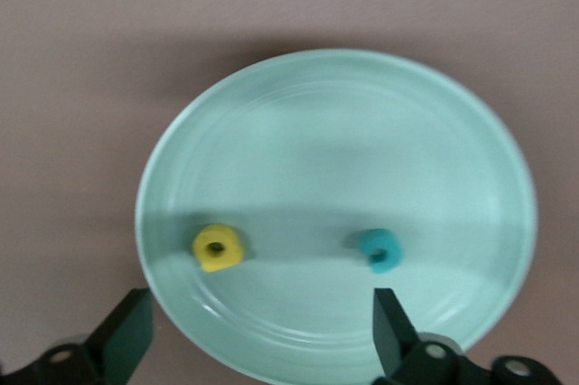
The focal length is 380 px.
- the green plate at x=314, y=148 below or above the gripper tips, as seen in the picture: Above
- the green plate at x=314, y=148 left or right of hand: Right
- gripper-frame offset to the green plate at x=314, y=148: Right 24 mm, up 61 mm, forward 37 mm
